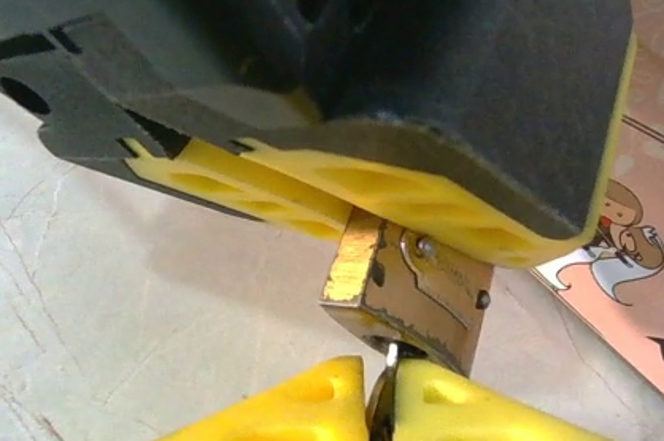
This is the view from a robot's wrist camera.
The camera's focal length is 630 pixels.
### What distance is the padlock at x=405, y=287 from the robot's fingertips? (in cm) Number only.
2.2

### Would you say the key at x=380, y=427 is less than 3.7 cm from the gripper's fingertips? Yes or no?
yes

